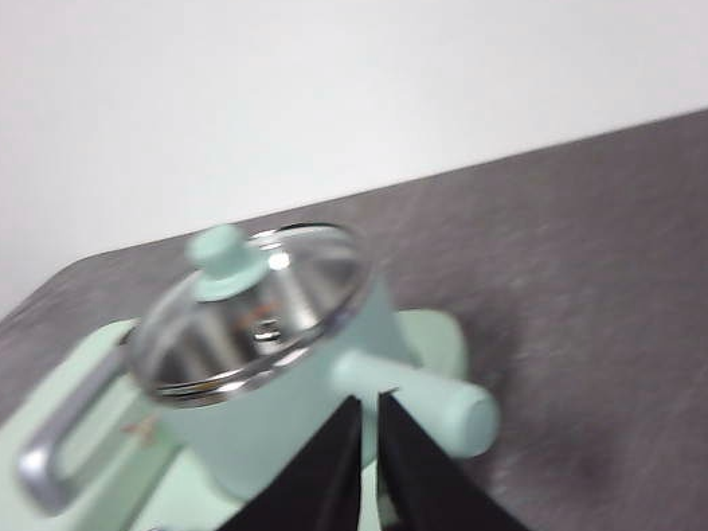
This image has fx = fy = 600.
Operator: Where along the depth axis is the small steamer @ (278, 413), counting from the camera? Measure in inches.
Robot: 11.9in.
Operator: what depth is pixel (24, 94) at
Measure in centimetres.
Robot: 89.3cm.
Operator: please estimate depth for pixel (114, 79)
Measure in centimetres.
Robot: 83.9cm.
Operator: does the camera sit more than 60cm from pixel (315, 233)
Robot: No.
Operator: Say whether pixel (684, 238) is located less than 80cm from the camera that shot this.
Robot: Yes.
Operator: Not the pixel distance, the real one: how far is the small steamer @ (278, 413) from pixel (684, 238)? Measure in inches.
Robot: 14.0in.
